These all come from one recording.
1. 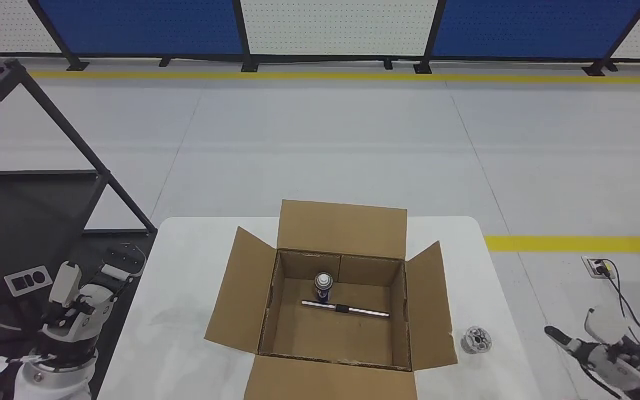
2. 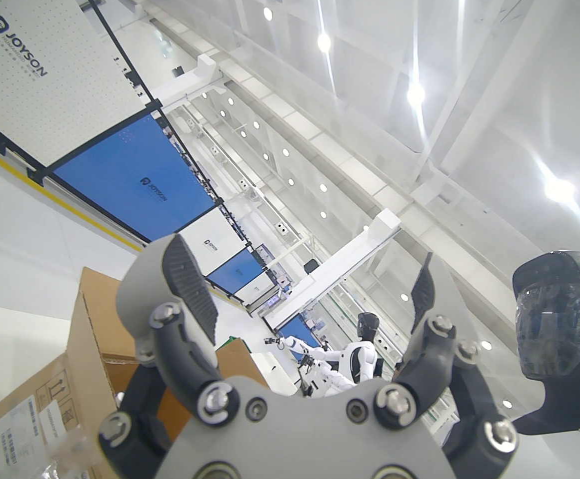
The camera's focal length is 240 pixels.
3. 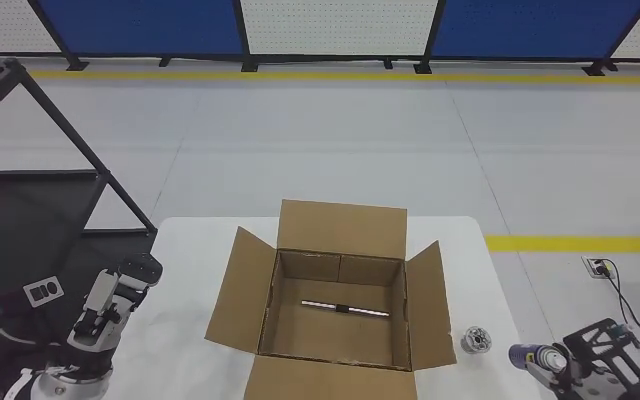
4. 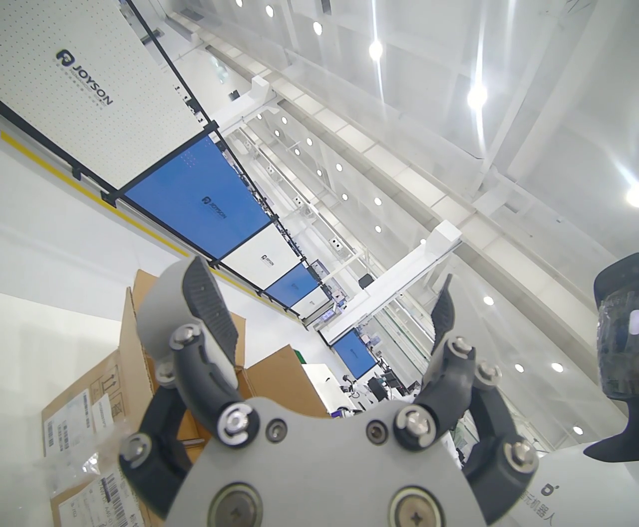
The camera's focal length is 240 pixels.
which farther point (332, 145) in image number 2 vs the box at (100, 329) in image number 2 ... point (332, 145) in image number 2
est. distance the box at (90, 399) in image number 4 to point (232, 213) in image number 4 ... 271 cm
